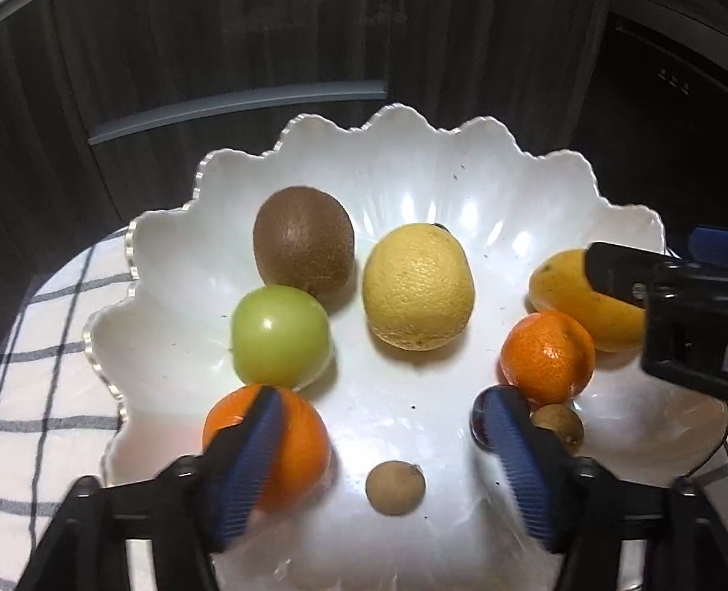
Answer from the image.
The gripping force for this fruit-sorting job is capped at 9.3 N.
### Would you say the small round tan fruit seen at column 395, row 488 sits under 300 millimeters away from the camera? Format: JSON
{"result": true}

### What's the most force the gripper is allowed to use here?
9.3 N

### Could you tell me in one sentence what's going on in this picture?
A gripper is reaching over a white scalloped dish that holds an assortment of fruit, set on a checked cloth.

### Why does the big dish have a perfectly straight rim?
Its rim isn't straight; it's wavy and scalloped.

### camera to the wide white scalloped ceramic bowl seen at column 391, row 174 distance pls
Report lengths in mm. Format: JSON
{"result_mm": 242}

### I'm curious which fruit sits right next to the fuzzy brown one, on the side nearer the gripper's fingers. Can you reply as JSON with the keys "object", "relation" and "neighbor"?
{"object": "round green fruit", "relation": "next to", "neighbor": "fuzzy brown fruit"}

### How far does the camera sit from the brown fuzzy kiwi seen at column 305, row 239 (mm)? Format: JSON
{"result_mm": 173}

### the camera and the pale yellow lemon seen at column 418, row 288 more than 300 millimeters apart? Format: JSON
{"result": false}

